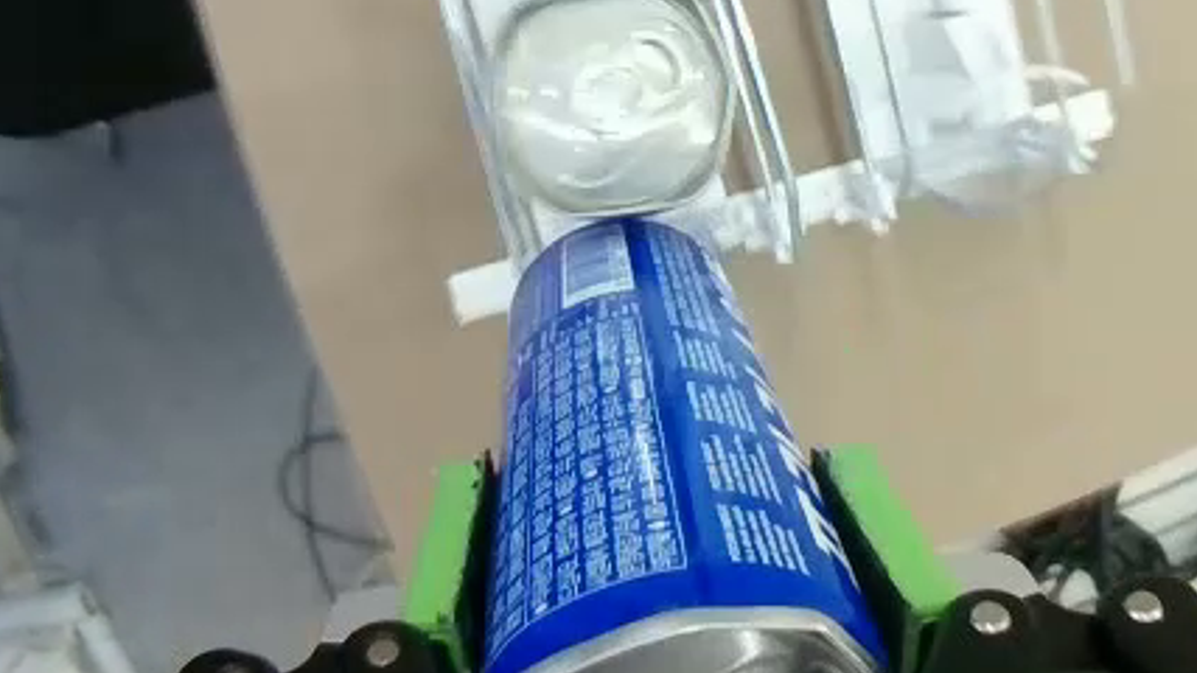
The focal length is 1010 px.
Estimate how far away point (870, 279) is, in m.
0.363
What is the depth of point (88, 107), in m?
0.829
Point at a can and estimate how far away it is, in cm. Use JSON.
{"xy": [685, 657], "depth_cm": 10.0}
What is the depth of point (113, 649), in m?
1.351
